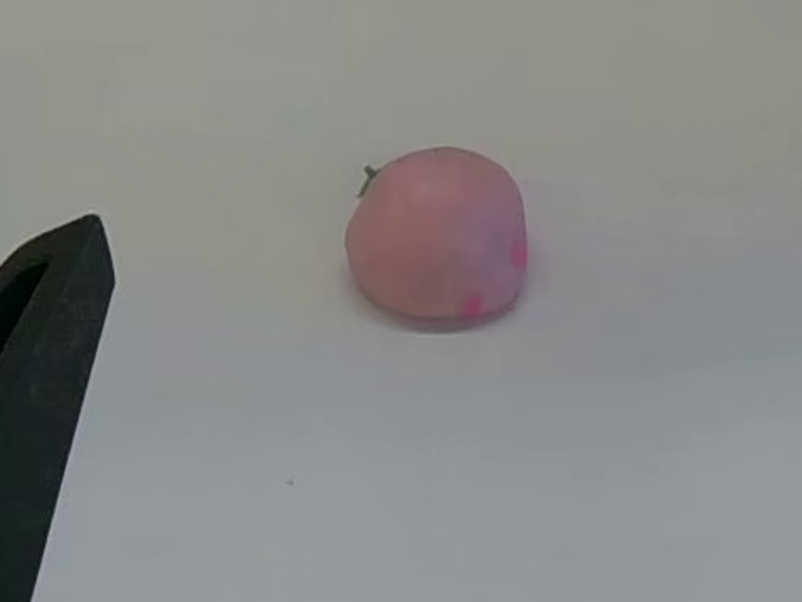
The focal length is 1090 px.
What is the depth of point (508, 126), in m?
0.45
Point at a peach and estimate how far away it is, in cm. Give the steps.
Location: (439, 219)
Edge pixels: (345, 233), (525, 233)
Apparent size = 525 - 345 = 180 px
Actual size ~ 5.9 cm
Distance = focal length * actual size / apparent size = 1090 * 5.9 / 180 = 35.7 cm
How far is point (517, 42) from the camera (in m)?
0.50
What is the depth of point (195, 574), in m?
0.30
